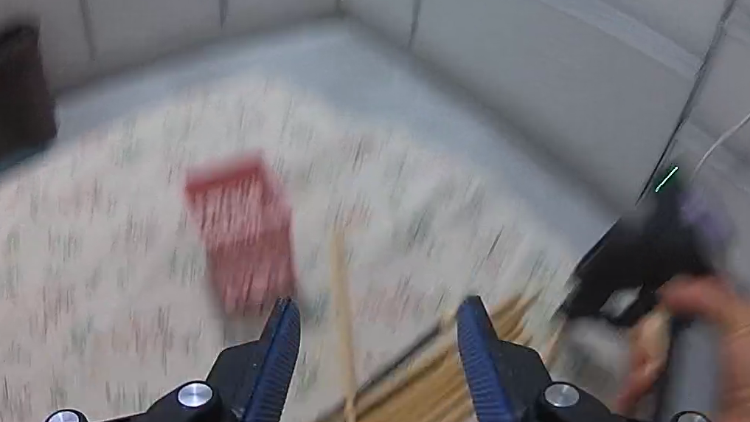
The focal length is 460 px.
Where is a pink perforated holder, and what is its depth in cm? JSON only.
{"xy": [235, 198], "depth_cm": 37.5}
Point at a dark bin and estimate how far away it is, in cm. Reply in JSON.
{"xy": [2, 75], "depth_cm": 69.7}
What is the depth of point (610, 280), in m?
0.278
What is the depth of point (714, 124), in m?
0.604
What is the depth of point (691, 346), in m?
0.190
